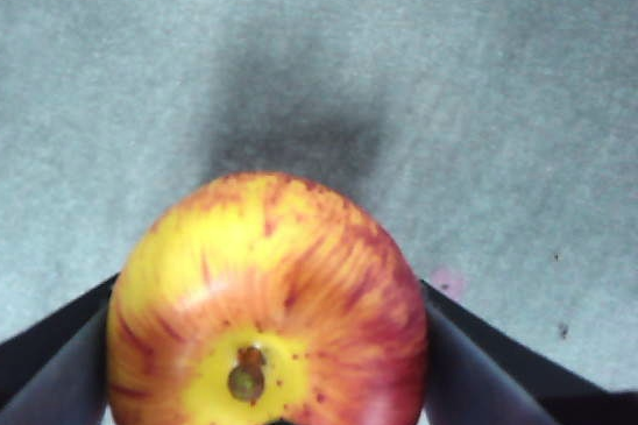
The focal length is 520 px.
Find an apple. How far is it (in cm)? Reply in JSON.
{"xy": [267, 304], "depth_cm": 8.9}
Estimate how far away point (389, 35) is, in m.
0.15
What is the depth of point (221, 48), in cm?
15.6
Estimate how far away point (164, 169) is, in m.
0.16
